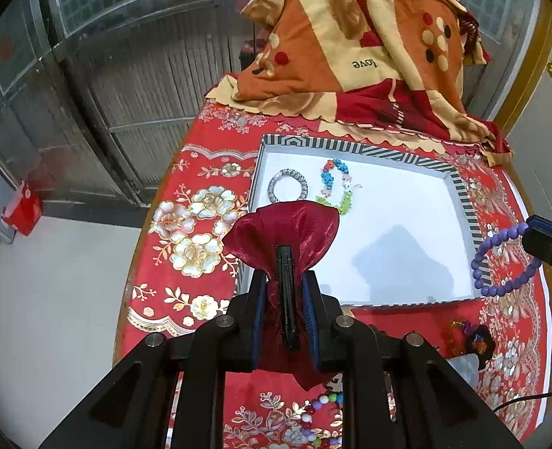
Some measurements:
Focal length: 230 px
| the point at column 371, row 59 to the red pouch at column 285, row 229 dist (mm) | 489 |
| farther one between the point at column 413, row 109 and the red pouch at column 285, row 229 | point at column 413, row 109 |
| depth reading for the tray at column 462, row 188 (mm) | 286 |
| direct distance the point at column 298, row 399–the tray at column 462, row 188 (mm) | 384 |
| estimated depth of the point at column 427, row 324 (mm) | 222 |
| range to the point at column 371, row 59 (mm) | 379 |
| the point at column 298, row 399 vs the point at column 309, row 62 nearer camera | point at column 298, row 399 |
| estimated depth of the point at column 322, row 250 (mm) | 125 |
